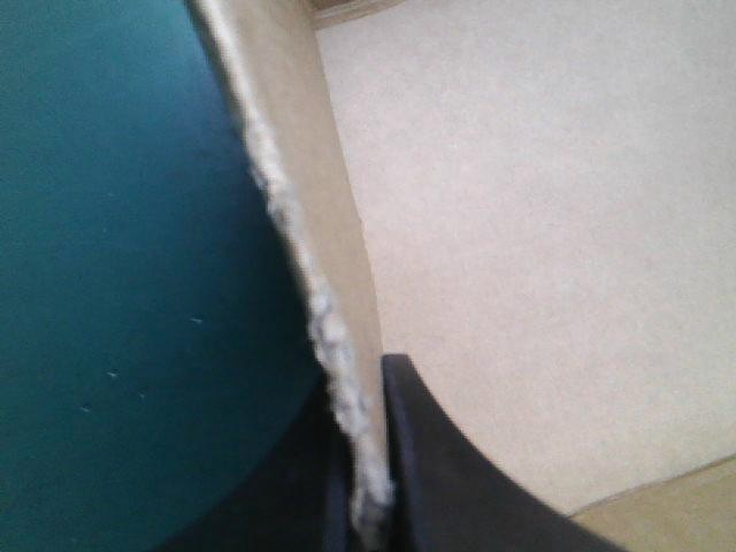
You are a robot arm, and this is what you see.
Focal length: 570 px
| the spot at (231, 150) distance to camera | 16 centimeters |
| the spot at (188, 229) z distance from camera | 16 centimeters |
| measured depth of the spot at (174, 110) | 16 centimeters |
